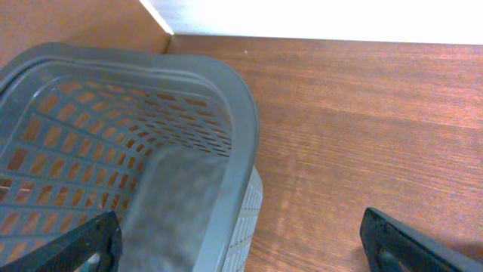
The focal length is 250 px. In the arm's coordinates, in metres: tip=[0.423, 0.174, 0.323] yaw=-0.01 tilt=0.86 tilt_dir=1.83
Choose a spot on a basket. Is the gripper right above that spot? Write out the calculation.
Basket: pixel (124, 120)
Going straight down, the gripper lands at: (301, 228)
Offset right in the image ≈ -0.243 m
Offset up in the image ≈ 0.151 m
Image right, in the arm's axes = (cos(yaw), sin(yaw)) = (cos(-0.01), sin(-0.01)) = (1.000, -0.010)
Image up, in the arm's axes = (-sin(yaw), cos(yaw)) = (0.010, 1.000)
Move = offset right * image right + offset up * image up = -0.243 * (1.000, -0.010) + 0.151 * (0.010, 1.000) = (-0.241, 0.153) m
Goal = tip + move = (0.423, 0.174) + (-0.241, 0.153) = (0.182, 0.327) m
Length of the move = sqrt((-0.241)^2 + 0.153^2) = 0.285 m
Lined up (within 0.02 m)? 0.285 >= 0.02, so no
